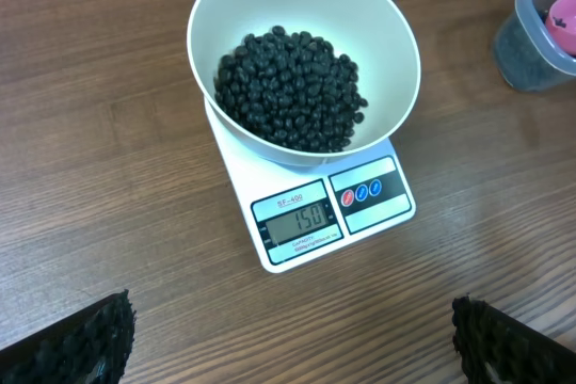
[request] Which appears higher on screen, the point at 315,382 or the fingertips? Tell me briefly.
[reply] In the frame, the fingertips appear higher than the point at 315,382.
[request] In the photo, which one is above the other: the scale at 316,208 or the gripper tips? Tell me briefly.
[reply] The scale at 316,208 appears above the gripper tips in the photo.
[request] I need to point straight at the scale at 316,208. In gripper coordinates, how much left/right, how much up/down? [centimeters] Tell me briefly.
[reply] You'd move 1.2 cm to the right and 7.1 cm down.
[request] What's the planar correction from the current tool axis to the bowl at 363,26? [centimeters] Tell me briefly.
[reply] Go 5.2 cm to the right and 7.1 cm up.
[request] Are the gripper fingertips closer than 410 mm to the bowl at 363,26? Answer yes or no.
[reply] yes
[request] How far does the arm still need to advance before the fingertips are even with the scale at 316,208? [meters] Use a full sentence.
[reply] The forward distance from the fingertips along the gripper's pointing direction to the scale at 316,208 is 0.191 m.
